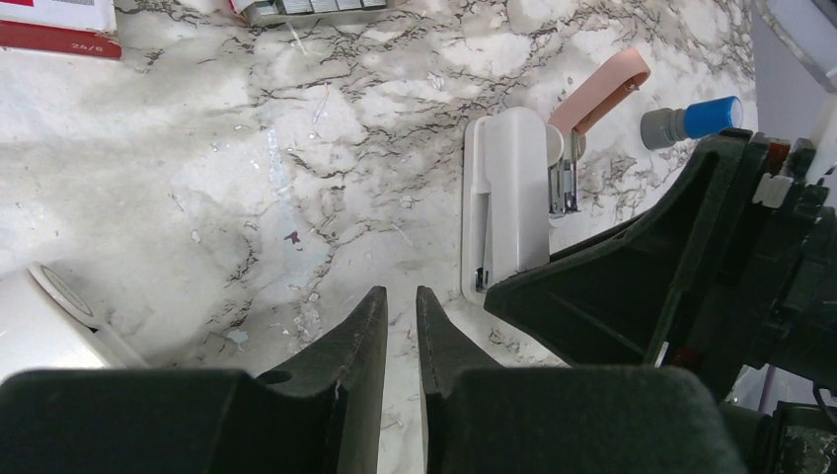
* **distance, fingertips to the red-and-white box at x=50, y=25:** 5.3 inches
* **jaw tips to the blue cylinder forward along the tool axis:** 7.5 inches
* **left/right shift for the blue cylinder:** right: 8.8 inches
